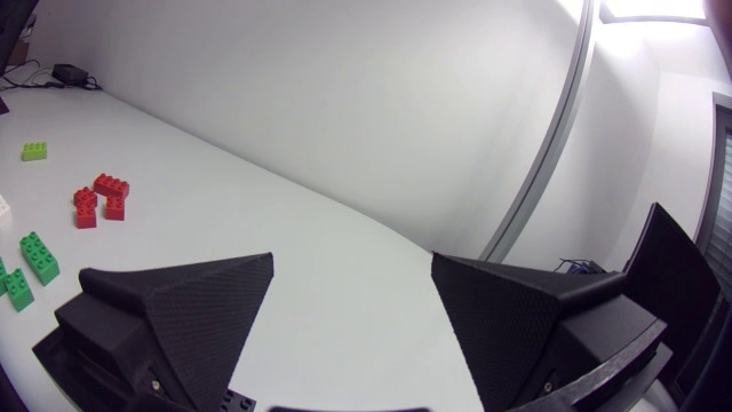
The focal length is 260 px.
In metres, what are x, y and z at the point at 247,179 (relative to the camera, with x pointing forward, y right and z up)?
(0.623, -0.276, 0.036)

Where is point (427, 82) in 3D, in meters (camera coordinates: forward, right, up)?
(0.719, 0.215, 0.333)

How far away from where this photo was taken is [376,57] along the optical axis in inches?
27.06

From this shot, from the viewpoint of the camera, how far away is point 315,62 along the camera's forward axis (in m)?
0.681

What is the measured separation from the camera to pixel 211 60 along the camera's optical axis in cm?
64.5

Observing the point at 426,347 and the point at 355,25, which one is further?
the point at 355,25

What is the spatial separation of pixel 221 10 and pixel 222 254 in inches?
29.63

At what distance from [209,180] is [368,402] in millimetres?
517

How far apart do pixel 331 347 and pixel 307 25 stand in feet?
2.551

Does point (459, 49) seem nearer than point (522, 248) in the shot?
Yes

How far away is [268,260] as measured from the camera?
0.345 feet

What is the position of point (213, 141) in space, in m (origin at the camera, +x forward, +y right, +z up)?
(0.730, -0.454, 0.165)

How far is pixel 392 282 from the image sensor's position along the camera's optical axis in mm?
498

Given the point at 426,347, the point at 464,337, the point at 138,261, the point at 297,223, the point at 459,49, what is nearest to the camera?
the point at 464,337

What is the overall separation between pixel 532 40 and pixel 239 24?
3.308 ft

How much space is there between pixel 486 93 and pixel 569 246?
87.7cm

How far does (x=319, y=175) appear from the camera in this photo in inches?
31.16

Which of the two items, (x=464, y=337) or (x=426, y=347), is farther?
(x=426, y=347)

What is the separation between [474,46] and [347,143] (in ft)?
1.735

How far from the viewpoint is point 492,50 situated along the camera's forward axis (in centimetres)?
68.8

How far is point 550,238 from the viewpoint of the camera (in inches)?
35.89

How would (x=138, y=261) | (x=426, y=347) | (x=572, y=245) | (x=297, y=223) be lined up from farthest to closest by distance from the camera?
(x=572, y=245), (x=297, y=223), (x=426, y=347), (x=138, y=261)

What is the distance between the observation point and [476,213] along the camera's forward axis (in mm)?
866
